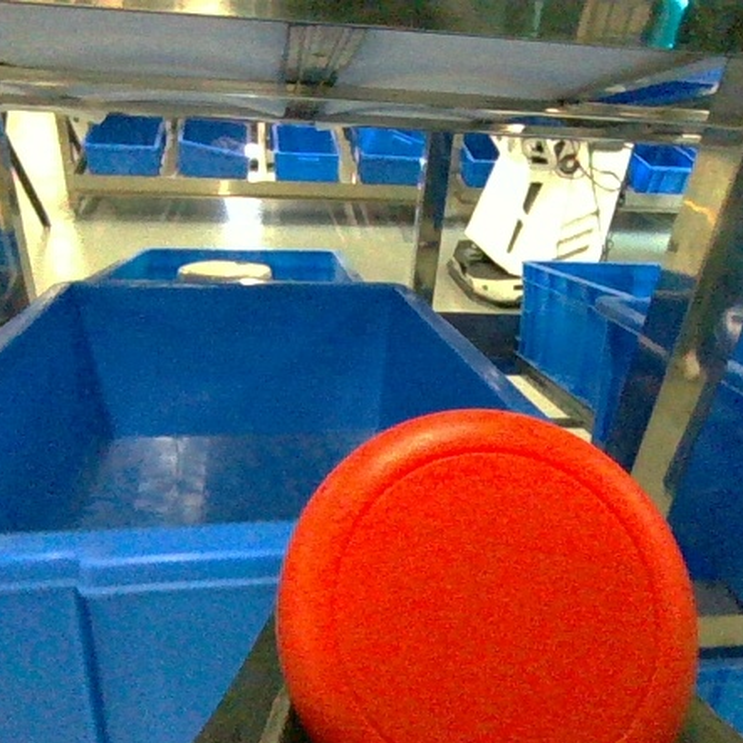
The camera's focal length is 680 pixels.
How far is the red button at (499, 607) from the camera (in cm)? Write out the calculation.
Real span ≈ 4.0 cm
Endpoints: (277, 607), (695, 607)
Span in the image = 695 - 277 = 418 px
Distance from the camera = focal length · real span / span in the image = 680 · 4.0 / 418 = 6.5 cm
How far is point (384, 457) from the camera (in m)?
0.065
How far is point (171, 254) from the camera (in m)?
1.094
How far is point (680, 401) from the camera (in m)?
0.392
